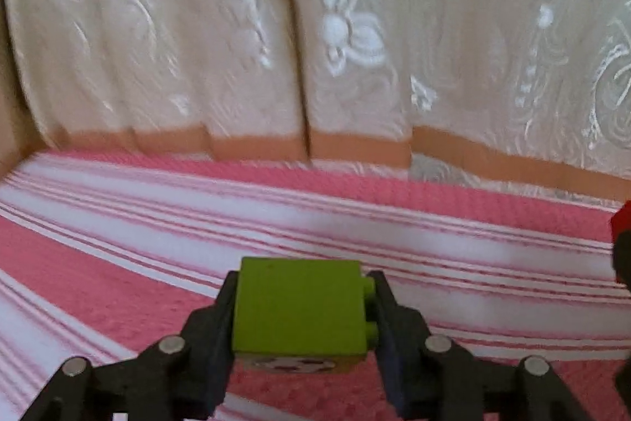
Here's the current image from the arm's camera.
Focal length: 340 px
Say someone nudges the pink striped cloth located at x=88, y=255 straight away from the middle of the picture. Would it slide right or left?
left
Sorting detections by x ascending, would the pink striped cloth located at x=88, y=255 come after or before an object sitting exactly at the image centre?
before
